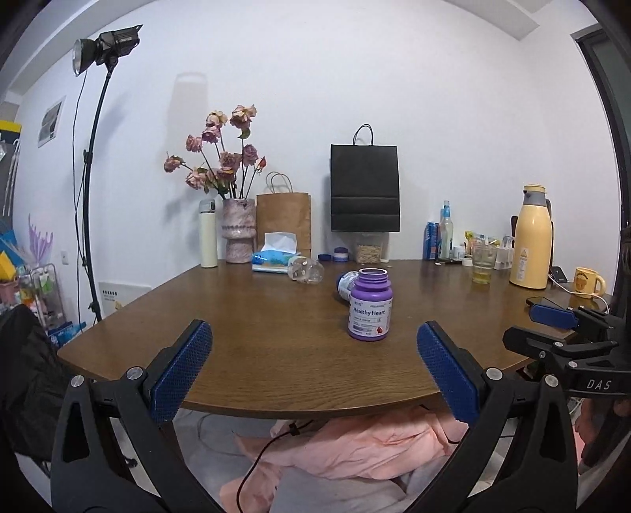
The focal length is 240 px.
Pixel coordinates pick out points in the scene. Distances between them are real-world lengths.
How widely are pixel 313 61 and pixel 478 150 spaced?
0.91 meters

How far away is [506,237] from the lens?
102.0 cm

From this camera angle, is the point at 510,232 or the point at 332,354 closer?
the point at 332,354

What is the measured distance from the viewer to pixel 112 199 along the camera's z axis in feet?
2.94

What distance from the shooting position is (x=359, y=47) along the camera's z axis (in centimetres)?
84.1

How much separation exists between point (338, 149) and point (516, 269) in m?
0.73

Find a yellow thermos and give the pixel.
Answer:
[531,237]

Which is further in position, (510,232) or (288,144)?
(510,232)

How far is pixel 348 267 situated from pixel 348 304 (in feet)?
1.21

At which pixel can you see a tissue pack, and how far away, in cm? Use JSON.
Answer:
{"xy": [274, 253], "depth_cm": 74.8}

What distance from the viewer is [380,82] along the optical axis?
2.878 ft

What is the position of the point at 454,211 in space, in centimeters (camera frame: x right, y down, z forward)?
(66.1, -19.0, 98.8)

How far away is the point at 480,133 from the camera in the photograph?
92.8cm

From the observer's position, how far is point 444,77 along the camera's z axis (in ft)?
2.87

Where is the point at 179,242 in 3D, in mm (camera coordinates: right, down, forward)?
(-586, -42, 955)

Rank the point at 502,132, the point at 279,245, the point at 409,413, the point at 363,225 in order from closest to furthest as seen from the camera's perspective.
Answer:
the point at 409,413 → the point at 279,245 → the point at 363,225 → the point at 502,132

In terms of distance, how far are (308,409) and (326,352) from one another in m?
0.11

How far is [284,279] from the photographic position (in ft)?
2.17

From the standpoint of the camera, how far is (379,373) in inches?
10.01

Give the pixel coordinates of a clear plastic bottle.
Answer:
(307,269)

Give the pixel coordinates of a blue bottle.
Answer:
[345, 285]

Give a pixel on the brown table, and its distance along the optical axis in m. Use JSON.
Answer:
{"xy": [256, 336], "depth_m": 0.344}

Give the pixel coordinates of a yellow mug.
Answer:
(588,281)
